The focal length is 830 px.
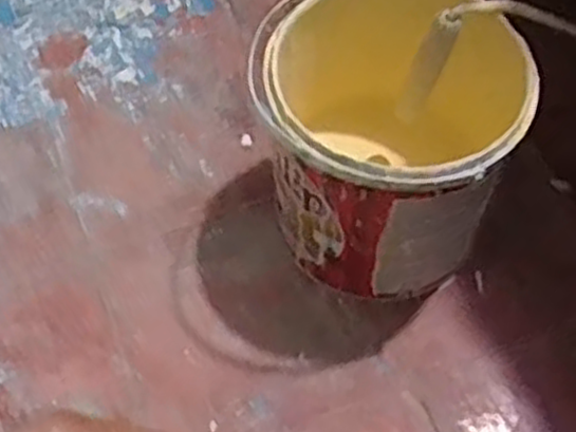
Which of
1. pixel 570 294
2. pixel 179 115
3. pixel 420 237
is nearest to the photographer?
pixel 420 237

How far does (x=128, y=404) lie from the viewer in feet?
2.044

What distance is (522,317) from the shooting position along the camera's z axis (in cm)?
68.4

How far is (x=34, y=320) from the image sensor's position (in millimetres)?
661

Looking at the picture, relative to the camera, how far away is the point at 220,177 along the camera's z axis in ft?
2.377

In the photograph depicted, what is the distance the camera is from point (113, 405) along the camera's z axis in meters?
0.619

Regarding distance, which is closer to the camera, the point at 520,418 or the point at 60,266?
the point at 520,418

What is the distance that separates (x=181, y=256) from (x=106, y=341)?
9.2 centimetres

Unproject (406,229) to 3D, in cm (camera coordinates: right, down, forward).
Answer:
(8.4, 1.0, 58.9)

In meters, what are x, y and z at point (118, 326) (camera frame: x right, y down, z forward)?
(-0.133, 0.087, 0.662)

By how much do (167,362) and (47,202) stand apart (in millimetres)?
183

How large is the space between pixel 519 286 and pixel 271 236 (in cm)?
21.0

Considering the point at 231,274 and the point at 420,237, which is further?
the point at 231,274

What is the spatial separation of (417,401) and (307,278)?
0.132 meters

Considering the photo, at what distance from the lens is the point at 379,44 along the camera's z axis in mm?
668

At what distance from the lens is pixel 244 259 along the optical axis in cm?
69.2

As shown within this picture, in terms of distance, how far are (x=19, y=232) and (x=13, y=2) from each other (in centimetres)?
25.7

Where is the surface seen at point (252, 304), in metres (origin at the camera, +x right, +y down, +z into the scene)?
(-0.029, 0.071, 0.671)

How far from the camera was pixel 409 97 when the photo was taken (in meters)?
0.684

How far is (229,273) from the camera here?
686 mm

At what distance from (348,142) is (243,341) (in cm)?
18.9

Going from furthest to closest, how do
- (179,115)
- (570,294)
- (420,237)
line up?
(179,115) > (570,294) > (420,237)
